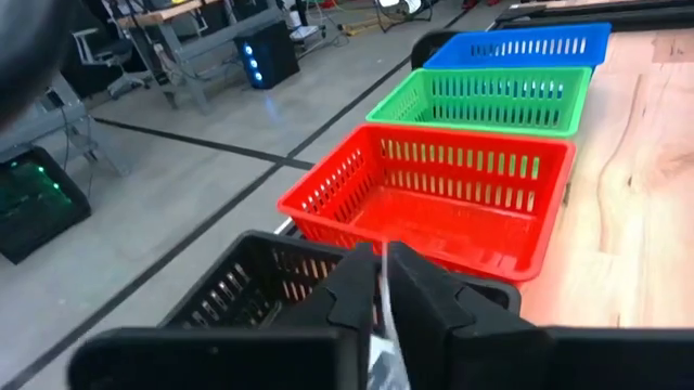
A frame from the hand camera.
Q: To keep the blue bin seen at (569, 44) in the shot while discarding one half, left or right, which half goes?
A: left
B: right
A: A: left
Q: If this image were split down the middle into two tiles, which tile would hold the green bin seen at (518, 101), right or left?
A: right
B: left
A: A: right
